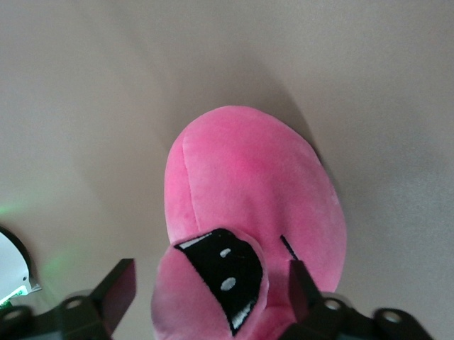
Input: In this picture, the pink toy is left of the gripper or right?
Output: right
Input: How far away from the viewer does the pink toy sit (m)?
Output: roughly 0.168m
Input: Relative to the claw's center line in the wrist camera, how far up or down is the pink toy (m)?
Output: 0.051m up
